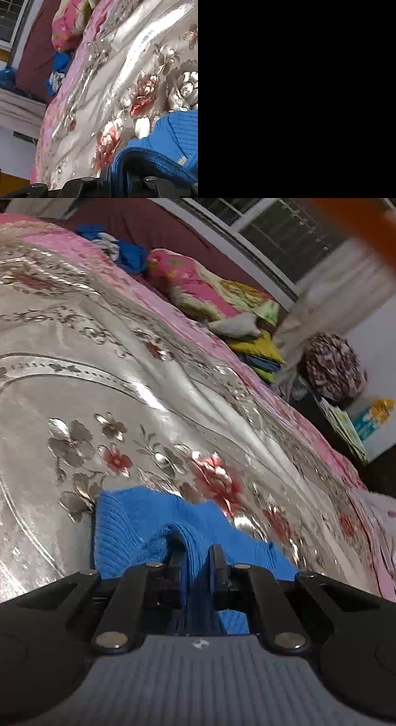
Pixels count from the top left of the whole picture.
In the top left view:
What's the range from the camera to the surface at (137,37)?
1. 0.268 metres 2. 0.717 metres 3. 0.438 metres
3. 0.438 metres
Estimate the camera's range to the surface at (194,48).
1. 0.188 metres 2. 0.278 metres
2. 0.278 metres
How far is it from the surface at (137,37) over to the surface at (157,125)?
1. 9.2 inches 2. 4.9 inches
1. 9.2 inches
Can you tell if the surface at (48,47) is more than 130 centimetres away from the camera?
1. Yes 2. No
1. Yes
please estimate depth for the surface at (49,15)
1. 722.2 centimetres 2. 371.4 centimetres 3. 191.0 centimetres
3. 191.0 centimetres
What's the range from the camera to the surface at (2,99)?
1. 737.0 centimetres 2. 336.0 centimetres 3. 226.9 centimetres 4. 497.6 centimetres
3. 226.9 centimetres
